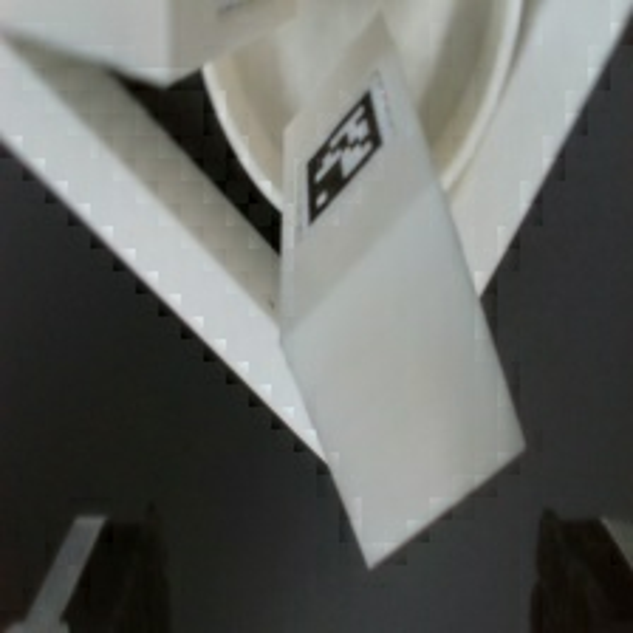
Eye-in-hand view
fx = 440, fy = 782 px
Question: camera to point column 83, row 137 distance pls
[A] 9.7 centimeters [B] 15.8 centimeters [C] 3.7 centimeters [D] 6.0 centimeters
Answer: B

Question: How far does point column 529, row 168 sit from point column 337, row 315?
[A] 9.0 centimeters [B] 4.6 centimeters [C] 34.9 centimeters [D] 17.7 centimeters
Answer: A

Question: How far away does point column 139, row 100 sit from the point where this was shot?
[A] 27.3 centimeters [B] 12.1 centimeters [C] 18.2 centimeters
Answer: C

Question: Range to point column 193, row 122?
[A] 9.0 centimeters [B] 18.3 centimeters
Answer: B

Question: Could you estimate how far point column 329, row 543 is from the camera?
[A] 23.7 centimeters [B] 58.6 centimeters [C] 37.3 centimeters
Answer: A

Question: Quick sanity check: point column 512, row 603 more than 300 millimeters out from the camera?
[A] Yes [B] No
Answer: B

